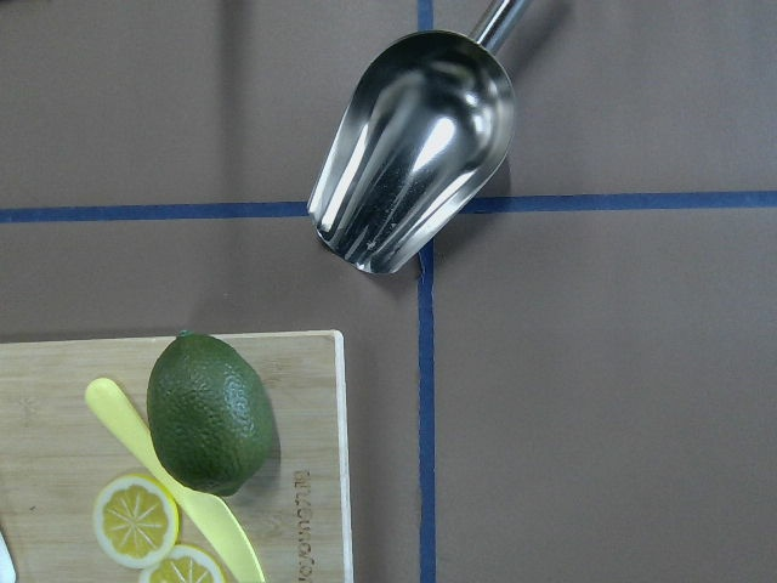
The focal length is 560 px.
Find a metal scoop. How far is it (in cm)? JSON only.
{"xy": [425, 132], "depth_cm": 34.0}
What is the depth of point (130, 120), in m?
0.385
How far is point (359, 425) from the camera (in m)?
0.364
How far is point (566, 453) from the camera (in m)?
0.353
